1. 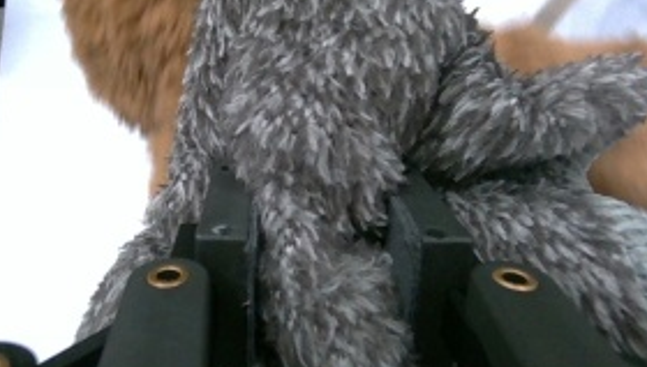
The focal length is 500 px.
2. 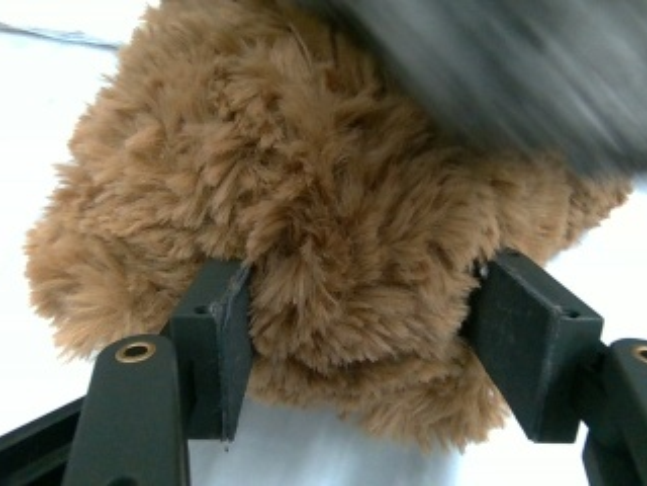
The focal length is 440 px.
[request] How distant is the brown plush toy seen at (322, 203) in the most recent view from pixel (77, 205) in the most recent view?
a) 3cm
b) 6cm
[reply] b) 6cm
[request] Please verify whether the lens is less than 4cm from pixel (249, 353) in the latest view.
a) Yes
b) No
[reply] b) No
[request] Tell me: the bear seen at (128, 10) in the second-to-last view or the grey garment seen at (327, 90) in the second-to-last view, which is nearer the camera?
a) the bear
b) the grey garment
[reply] b) the grey garment
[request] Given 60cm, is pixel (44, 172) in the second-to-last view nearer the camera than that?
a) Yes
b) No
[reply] a) Yes
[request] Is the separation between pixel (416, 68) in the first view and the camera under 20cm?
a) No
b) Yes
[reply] b) Yes
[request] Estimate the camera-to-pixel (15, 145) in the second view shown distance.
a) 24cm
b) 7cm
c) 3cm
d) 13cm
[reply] a) 24cm
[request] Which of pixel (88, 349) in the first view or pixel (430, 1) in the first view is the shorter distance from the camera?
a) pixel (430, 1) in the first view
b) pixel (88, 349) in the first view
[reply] b) pixel (88, 349) in the first view
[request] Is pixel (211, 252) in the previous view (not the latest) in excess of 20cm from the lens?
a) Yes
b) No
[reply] b) No
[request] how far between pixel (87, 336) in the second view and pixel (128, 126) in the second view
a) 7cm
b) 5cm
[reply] b) 5cm
